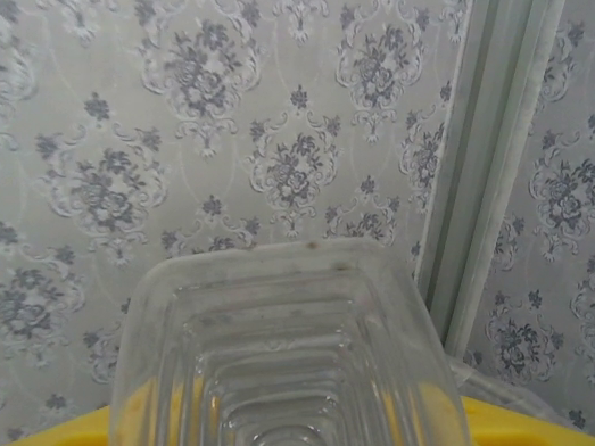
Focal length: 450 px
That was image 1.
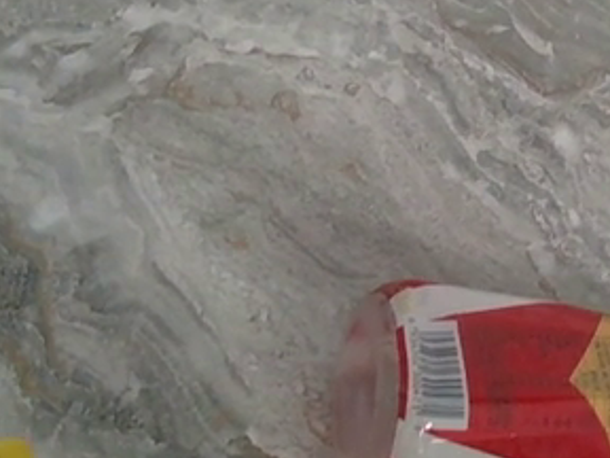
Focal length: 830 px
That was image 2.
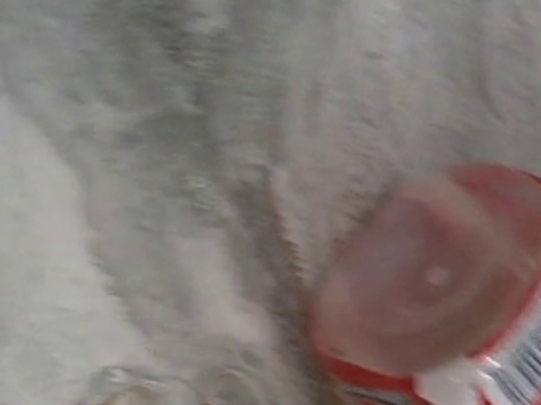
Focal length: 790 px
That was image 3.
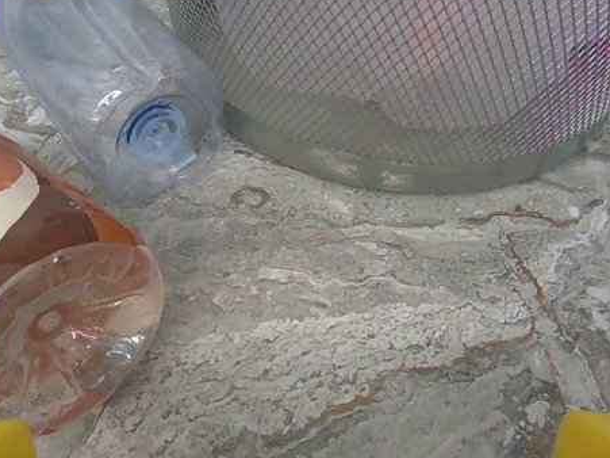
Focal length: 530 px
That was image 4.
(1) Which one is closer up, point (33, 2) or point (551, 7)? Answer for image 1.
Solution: Point (33, 2).
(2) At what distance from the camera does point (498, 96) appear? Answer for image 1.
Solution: 30.4 cm.
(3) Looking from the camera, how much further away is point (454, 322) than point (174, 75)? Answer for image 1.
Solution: 14.8 cm.
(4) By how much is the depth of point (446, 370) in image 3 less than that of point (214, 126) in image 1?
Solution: 10.4 cm.
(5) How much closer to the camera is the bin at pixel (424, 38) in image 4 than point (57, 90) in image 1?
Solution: 7.2 cm.
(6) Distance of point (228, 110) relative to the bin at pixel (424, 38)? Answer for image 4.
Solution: 9.0 cm.
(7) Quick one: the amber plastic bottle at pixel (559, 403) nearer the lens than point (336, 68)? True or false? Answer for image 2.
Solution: True.
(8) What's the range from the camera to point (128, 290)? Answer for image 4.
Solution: 13.2 cm.
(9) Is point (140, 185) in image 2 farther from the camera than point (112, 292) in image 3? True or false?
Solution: True.
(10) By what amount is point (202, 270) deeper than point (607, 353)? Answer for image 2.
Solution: 5.7 cm.
